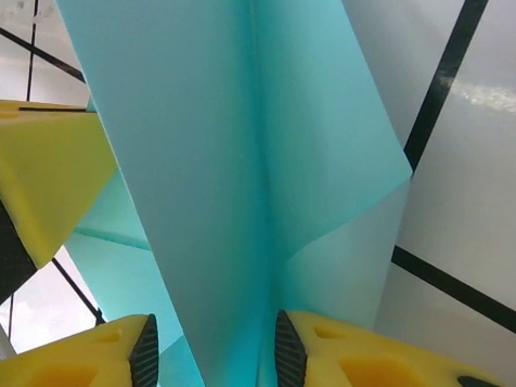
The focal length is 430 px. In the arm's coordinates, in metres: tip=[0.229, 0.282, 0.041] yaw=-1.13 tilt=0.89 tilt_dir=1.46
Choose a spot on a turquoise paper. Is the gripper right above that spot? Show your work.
Turquoise paper: pixel (262, 162)
Spot straight below the gripper: (285, 306)
Gap right in the image ≈ -0.004 m
Gap up in the image ≈ 0.037 m
Image right, in the arm's axes = (cos(yaw), sin(yaw)) = (cos(-1.13), sin(-1.13)) = (0.427, -0.904)
Image up, in the arm's axes = (-sin(yaw), cos(yaw)) = (0.904, 0.427)
Move = gap right × image right + gap up × image up = -0.004 × (0.427, -0.904) + 0.037 × (0.904, 0.427) = (0.032, 0.019) m
New position = tip + move = (0.229, 0.282) + (0.032, 0.019) = (0.261, 0.301) m
Length of the move = √(0.032² + 0.019²) = 0.037 m
Lined up (within 0.02 m)? 0.037 ≥ 0.02, so no
